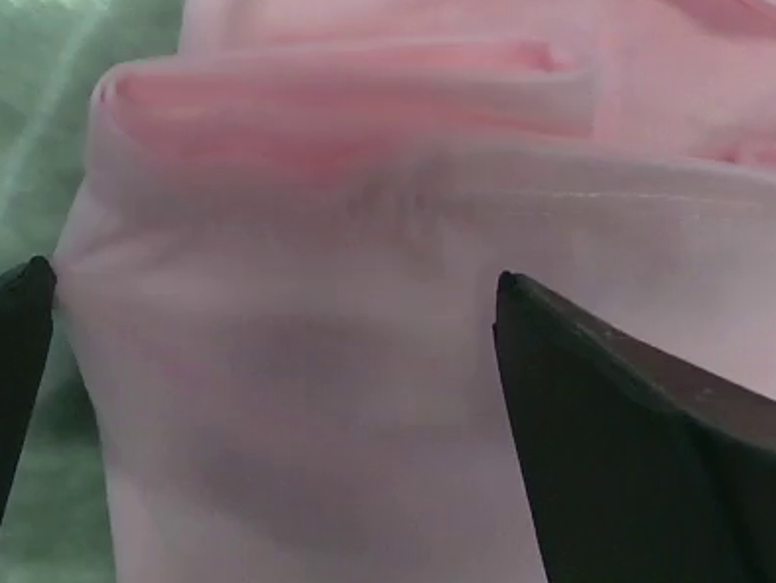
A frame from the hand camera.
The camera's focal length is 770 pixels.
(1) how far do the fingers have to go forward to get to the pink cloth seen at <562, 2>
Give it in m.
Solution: 0.069 meters in the pointing direction.
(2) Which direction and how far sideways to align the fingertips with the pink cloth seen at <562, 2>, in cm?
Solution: Looks like 6.6 centimeters right.
